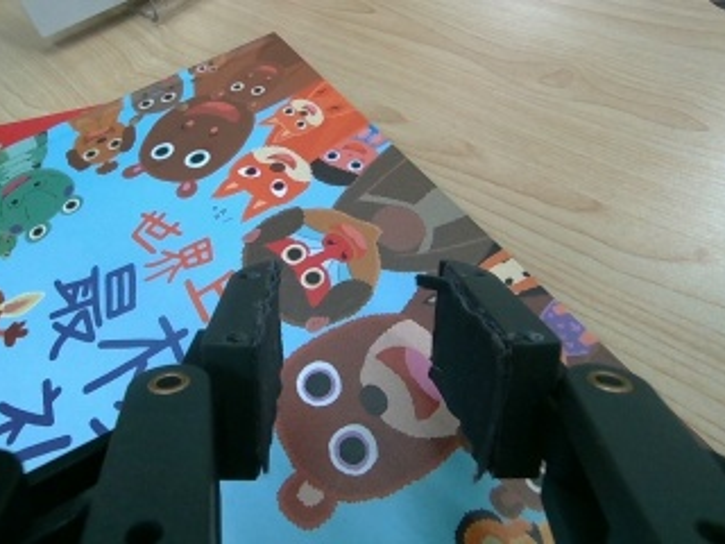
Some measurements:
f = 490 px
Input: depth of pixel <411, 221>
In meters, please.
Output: 0.152 m
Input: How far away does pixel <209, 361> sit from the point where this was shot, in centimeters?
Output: 6.5 cm
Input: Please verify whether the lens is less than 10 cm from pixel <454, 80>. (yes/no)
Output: no
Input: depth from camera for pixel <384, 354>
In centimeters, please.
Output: 12.8 cm
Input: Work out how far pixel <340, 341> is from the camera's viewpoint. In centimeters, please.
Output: 13.0 cm
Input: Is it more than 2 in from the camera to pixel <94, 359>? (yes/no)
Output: yes
